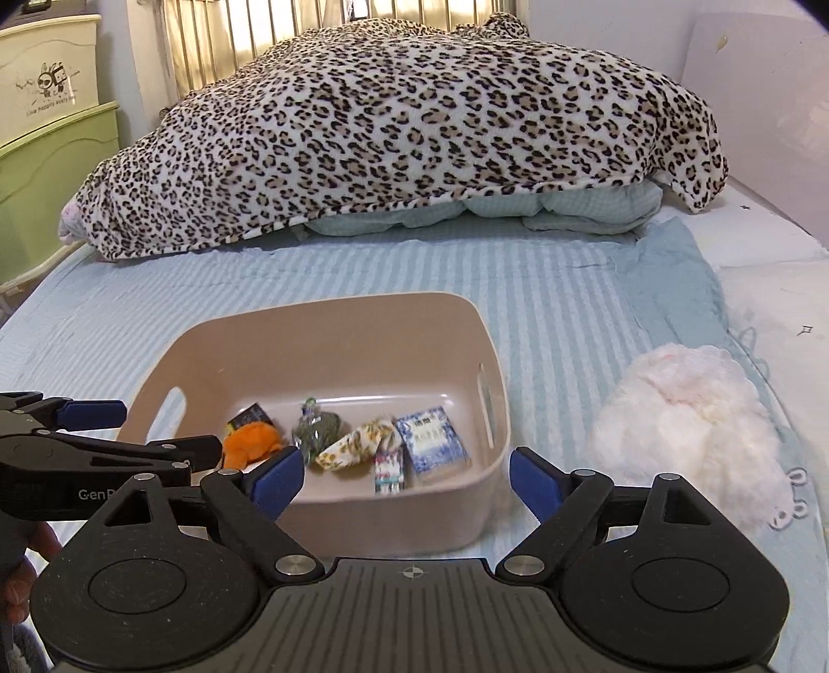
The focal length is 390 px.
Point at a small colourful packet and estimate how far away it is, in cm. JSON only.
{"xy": [439, 454], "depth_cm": 32.8}
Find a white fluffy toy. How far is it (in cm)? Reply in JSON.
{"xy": [686, 412], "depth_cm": 23.7}
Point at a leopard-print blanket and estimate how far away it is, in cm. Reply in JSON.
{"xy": [378, 113], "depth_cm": 52.0}
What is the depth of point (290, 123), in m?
0.541
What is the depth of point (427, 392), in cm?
39.6
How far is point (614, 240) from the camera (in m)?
0.620
